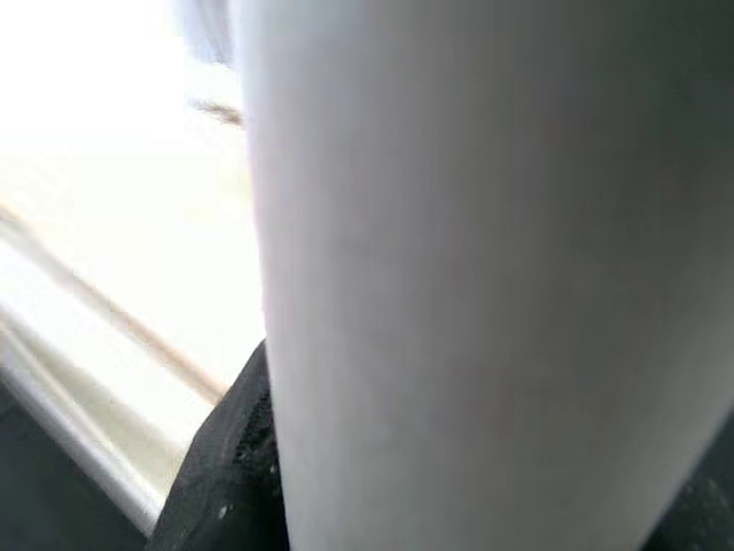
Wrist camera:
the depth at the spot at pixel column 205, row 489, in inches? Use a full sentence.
The estimated depth of the spot at pixel column 205, row 489 from the camera is 2.3 inches.

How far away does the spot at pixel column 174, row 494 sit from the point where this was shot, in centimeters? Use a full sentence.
Seen from the camera, the spot at pixel column 174, row 494 lies at a depth of 6.4 centimeters.

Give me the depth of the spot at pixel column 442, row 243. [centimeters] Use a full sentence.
From the viewpoint of this photo, the spot at pixel column 442, row 243 is 4.4 centimeters away.

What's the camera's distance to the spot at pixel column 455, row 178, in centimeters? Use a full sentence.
The range from the camera to the spot at pixel column 455, row 178 is 4.1 centimeters.

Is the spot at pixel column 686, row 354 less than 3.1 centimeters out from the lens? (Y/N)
N

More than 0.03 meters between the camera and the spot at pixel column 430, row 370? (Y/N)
Y

